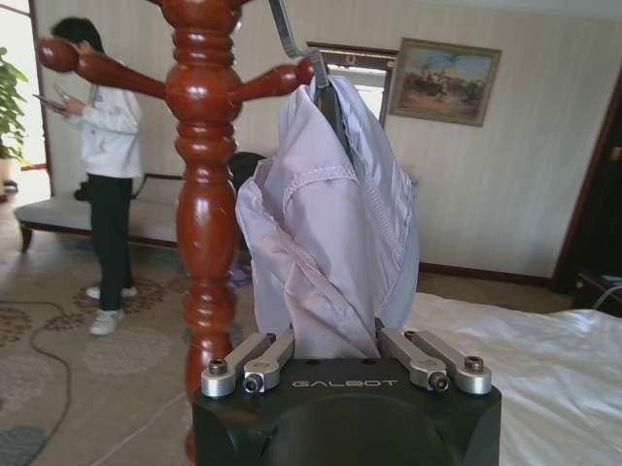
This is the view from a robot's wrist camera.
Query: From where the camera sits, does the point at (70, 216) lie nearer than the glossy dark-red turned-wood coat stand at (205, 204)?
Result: no
